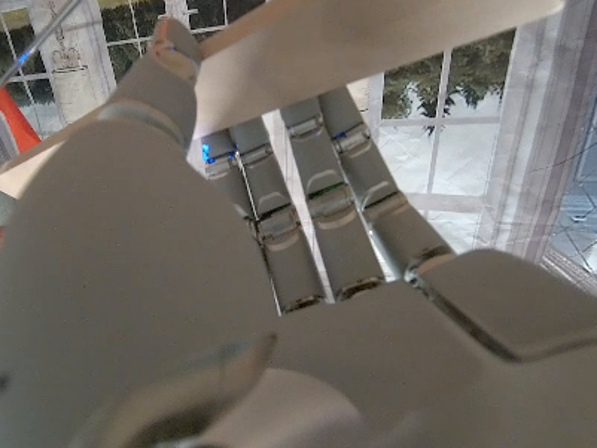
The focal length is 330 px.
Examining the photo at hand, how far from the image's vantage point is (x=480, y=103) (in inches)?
22.08

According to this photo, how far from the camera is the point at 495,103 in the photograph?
1.831ft

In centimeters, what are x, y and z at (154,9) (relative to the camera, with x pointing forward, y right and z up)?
(58.5, -27.0, 36.6)

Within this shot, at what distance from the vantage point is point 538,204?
1.969 feet

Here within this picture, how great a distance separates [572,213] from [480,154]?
0.160m

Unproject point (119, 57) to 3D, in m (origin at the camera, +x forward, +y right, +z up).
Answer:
(0.633, -0.368, 0.316)

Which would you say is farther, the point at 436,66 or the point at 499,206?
the point at 499,206

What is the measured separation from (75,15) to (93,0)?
0.180ft

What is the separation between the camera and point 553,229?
61.1 cm

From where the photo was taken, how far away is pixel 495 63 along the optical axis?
1.771 ft

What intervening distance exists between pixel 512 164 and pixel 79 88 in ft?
2.778

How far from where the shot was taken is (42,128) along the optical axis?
2.453ft

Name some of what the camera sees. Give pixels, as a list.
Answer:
- bar (399,21)

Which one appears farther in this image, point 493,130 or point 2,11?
point 2,11

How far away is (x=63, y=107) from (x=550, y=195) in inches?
38.20

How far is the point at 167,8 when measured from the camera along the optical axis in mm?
580

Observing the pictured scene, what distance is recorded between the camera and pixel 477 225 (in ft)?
2.073
